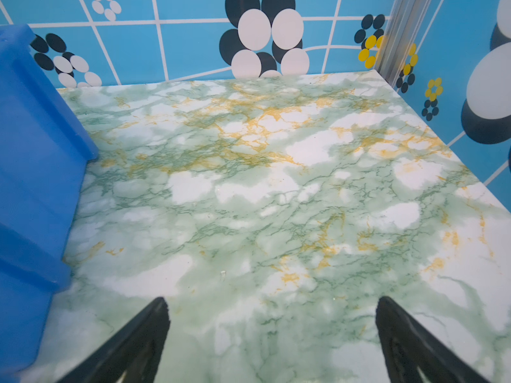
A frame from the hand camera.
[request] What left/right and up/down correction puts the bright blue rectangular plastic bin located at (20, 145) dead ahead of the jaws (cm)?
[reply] 17.6 cm left and 4.3 cm up.
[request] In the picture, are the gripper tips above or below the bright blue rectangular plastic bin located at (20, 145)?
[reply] Below.
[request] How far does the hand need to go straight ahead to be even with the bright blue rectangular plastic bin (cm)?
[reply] Approx. 9.0 cm.
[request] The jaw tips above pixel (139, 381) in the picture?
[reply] Yes.
